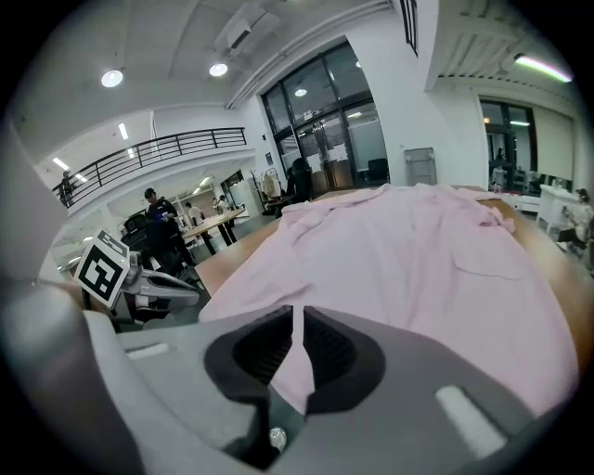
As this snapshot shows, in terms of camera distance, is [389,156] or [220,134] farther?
[220,134]

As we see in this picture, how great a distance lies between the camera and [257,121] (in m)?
4.212

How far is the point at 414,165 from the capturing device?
7.735ft

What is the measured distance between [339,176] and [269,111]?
366.5cm

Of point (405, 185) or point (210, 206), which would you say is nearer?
point (405, 185)

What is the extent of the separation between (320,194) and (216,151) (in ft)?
12.836

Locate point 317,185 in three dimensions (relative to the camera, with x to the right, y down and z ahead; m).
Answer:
(0.674, -1.814, 4.573)

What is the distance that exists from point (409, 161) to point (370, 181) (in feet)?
3.414

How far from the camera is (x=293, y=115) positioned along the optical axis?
12.416 feet

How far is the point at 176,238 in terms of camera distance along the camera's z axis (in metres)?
1.523

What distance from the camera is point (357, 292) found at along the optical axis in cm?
18.4

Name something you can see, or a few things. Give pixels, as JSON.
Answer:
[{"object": "chest pocket", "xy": [486, 260]}]

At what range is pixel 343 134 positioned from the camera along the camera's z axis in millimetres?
3266

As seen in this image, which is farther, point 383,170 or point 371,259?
point 383,170

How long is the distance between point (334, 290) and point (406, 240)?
7.33 inches

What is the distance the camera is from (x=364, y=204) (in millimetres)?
519

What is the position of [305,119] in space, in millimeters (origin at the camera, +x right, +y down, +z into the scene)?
(237, -3666, 3537)

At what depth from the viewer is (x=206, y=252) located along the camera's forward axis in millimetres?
3085
